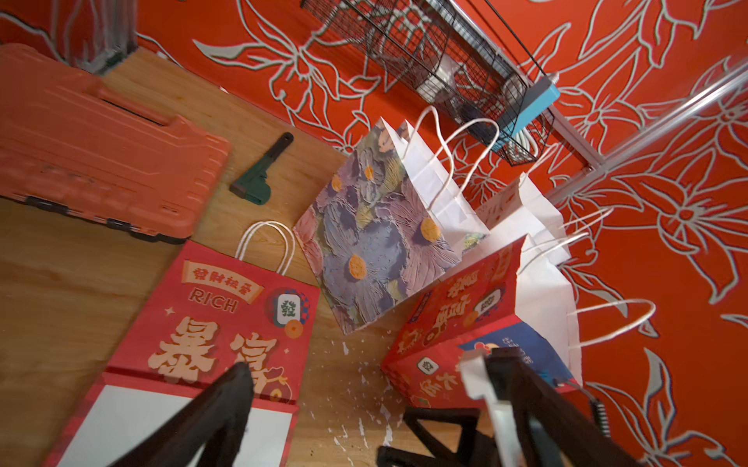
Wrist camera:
[request] Compute the distance from the fingertips to the floral bag near <390, 224>. Give it in meters. Number only.
[reply] 0.257
